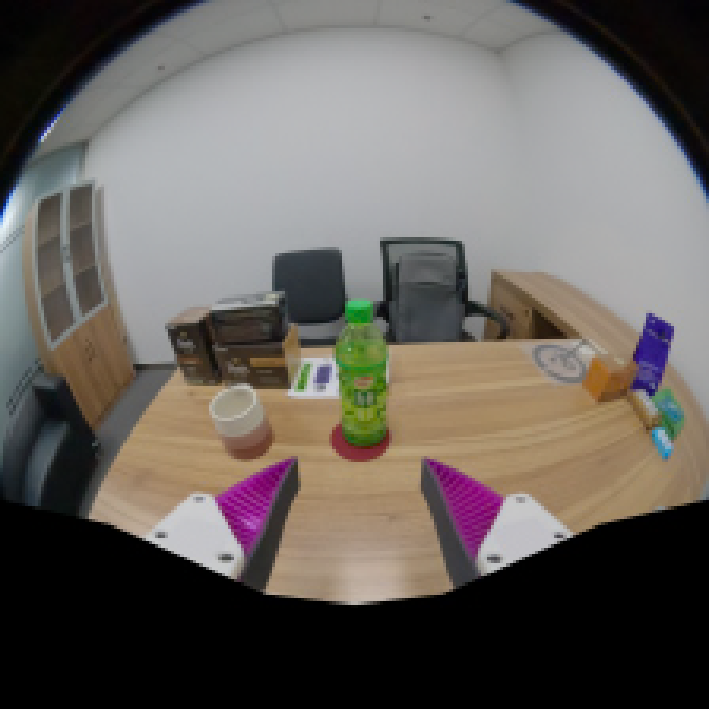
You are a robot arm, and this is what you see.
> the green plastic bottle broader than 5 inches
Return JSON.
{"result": false}
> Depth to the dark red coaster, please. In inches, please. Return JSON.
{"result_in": 14.8}
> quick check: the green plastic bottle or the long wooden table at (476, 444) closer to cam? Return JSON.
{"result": "green plastic bottle"}
